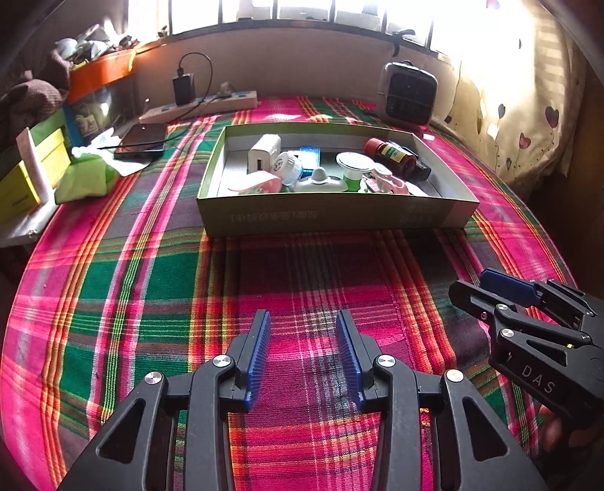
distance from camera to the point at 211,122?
34.0 cm.
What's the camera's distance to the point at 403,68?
29.4 cm.
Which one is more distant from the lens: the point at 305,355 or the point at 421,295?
The point at 421,295.
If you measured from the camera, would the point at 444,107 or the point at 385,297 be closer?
The point at 385,297.
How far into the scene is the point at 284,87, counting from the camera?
48.2 cm.
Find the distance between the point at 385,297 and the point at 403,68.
42.6 cm.
